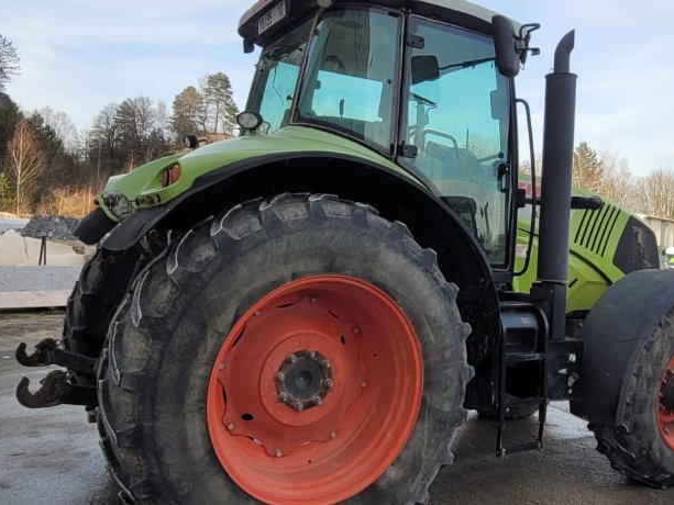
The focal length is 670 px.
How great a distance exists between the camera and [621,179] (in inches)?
1961

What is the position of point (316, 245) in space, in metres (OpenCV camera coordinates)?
(-0.08, -0.03, 2.64)

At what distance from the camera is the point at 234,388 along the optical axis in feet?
9.14

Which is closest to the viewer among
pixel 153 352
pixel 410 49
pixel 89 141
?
pixel 153 352

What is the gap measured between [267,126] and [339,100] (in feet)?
2.00

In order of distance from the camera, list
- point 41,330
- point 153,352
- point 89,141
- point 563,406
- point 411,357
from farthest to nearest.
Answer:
point 89,141, point 41,330, point 563,406, point 411,357, point 153,352

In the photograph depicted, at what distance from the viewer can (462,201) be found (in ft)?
12.0

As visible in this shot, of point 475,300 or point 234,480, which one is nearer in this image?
point 234,480

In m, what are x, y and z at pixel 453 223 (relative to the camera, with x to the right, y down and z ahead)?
(0.56, -0.14, 3.13)

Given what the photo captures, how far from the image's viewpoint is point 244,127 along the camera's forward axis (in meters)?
3.49

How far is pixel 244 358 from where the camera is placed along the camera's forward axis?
2.79 m

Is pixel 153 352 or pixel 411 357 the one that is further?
pixel 411 357

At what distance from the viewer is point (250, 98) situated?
14.1 ft

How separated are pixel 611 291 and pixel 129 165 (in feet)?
161

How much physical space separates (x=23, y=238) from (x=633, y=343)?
13849mm

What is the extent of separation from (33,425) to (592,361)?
4.10 m

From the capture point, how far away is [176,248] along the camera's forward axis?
8.52 feet

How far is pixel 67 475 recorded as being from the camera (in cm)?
409

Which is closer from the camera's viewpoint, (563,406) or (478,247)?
(478,247)

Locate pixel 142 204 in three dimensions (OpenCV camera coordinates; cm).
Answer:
(-80, -20, 289)

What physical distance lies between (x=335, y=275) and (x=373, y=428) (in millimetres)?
768

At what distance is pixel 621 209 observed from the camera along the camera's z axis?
462cm

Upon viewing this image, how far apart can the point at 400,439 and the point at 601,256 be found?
242cm
